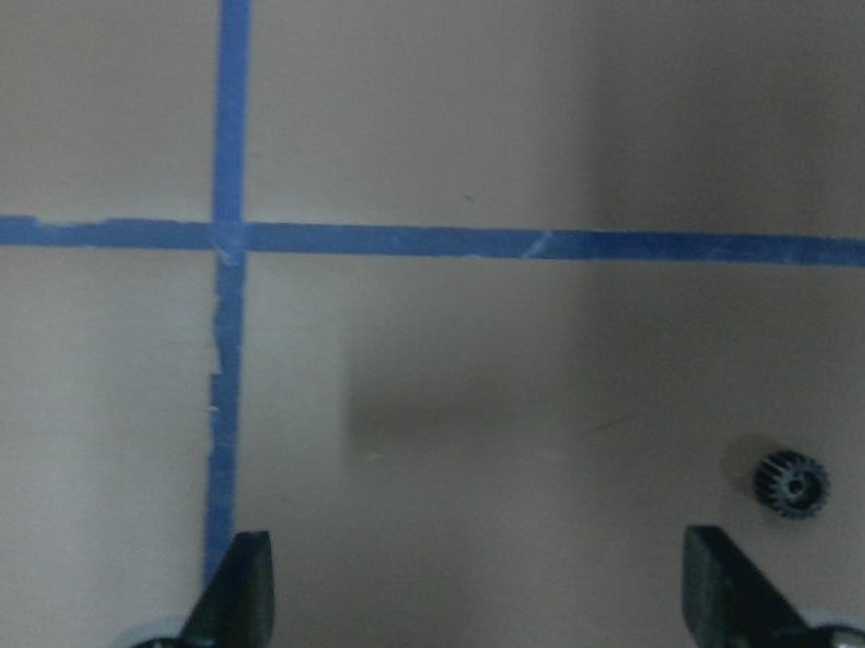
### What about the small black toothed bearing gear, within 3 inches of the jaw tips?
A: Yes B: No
B

